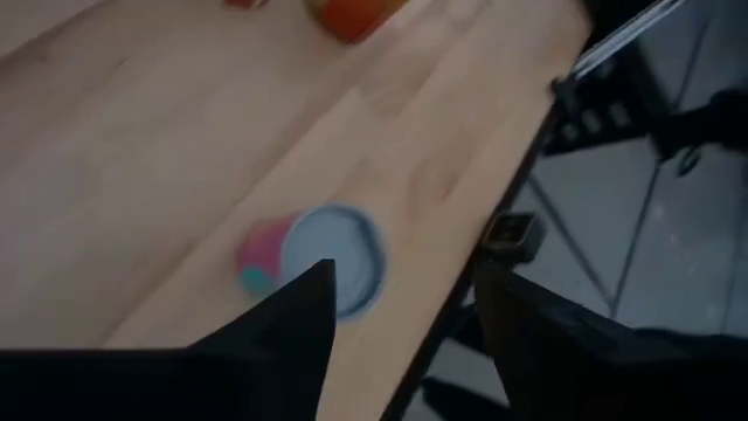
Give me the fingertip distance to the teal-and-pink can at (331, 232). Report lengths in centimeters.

Estimated at 10.2 cm.

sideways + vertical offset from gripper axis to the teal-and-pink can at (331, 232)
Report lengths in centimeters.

You'd move 3.5 cm to the left and 2.4 cm down.

